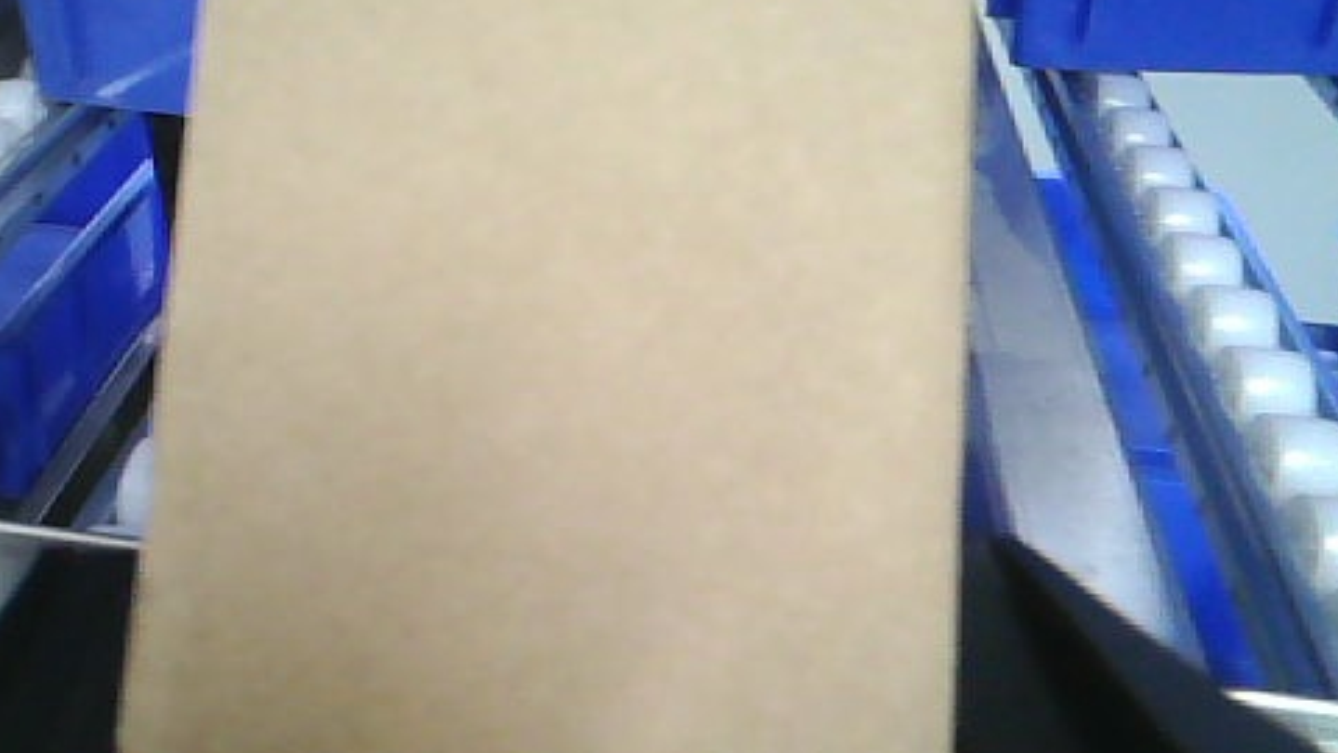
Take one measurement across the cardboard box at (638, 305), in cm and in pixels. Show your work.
Physical size ≈ 5.0 cm
Opposite edges: (171, 290), (962, 316)
Size in the image = √((962 − 171)² + (316 − 290)²) = 791 px
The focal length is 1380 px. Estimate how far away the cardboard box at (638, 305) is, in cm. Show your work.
Distance = focal length × physical size / size in the image = 1380 × 5.0 / 791 = 8.7 cm
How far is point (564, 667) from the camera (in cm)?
8.5
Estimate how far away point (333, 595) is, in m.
0.085
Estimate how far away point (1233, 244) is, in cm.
50.1
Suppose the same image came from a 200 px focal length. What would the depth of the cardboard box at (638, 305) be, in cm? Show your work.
Distance = focal length × physical size / size in the image = 200 × 5.0 / 791 = 1.3 cm
